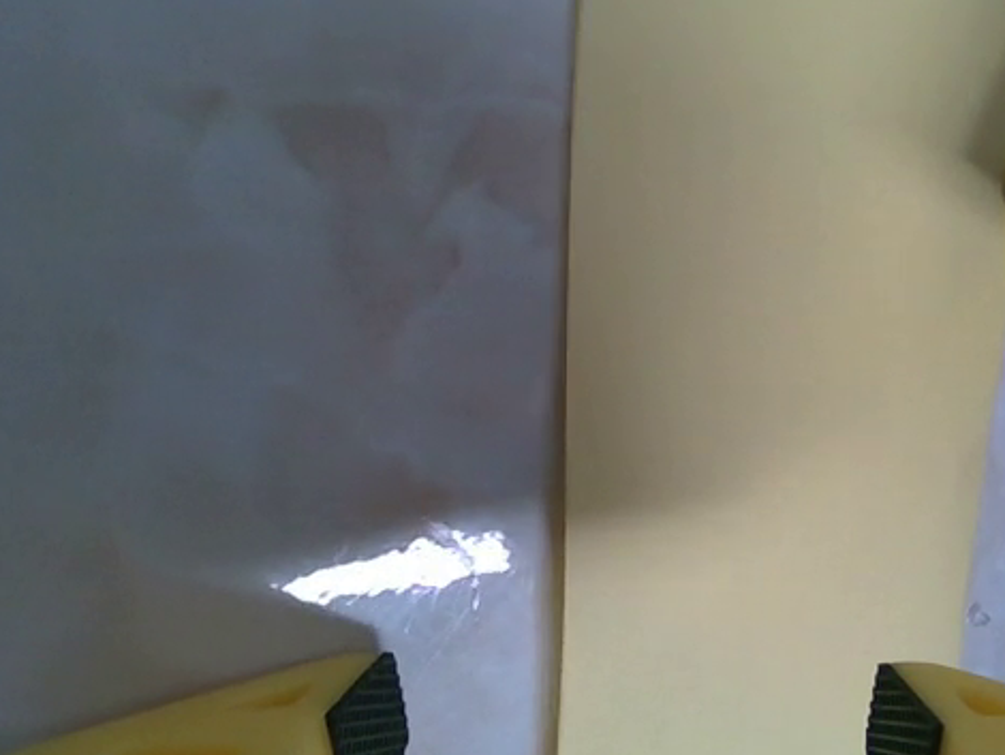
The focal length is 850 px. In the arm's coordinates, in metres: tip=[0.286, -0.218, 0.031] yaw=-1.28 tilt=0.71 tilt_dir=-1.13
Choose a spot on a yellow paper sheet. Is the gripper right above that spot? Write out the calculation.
Yellow paper sheet: pixel (802, 43)
Where the gripper would land: (545, 625)
Error right in the image ≈ 0.039 m
Error up in the image ≈ 0.069 m
Image right, in the arm's axes = (cos(yaw), sin(yaw)) = (cos(-1.28), sin(-1.28)) = (0.287, -0.958)
Image up, in the arm's axes = (-sin(yaw), cos(yaw)) = (0.958, 0.287)
Move = error right · image right + error up · image up = 0.039 · (0.287, -0.958) + 0.069 · (0.958, 0.287) = (0.077, -0.018) m
Goal = tip + move = (0.286, -0.218) + (0.077, -0.018) = (0.363, -0.236) m
Length of the move = √(0.077² + (-0.018)²) = 0.079 m
Lined up (within 0.02 m)? 0.079 ≥ 0.02, so no
